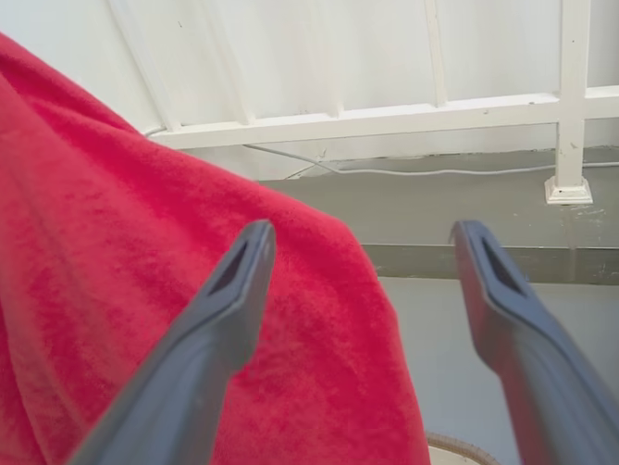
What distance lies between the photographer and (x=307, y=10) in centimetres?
71.7

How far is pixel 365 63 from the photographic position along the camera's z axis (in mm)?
993

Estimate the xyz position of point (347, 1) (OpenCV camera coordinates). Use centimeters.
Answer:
(8.2, -49.3, 92.5)

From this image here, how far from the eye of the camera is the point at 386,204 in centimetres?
88.5

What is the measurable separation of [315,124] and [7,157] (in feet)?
2.387

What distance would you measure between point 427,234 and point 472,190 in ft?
0.519

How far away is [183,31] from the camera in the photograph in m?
0.943

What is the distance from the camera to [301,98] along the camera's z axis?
1104 mm

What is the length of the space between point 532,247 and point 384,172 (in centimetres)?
35.9

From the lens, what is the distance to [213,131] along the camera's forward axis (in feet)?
3.077

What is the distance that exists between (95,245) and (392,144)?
98.8 cm

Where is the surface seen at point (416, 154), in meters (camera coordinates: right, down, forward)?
(0.264, -0.189, 1.072)

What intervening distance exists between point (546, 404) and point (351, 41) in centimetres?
101.8

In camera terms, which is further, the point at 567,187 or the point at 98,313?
the point at 567,187

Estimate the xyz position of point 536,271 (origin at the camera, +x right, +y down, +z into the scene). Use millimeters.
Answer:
(360, 63, 692)

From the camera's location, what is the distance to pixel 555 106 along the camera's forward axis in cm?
66.2

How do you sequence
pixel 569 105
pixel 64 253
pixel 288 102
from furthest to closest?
pixel 288 102 > pixel 569 105 > pixel 64 253

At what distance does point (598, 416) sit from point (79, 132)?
0.156 m

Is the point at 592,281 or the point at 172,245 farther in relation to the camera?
the point at 592,281

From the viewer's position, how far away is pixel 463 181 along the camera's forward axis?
34.54 inches

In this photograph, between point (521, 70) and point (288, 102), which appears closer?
point (521, 70)

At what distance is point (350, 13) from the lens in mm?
938

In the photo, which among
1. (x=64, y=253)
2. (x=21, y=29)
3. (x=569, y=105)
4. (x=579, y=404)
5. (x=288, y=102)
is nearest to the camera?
(x=579, y=404)
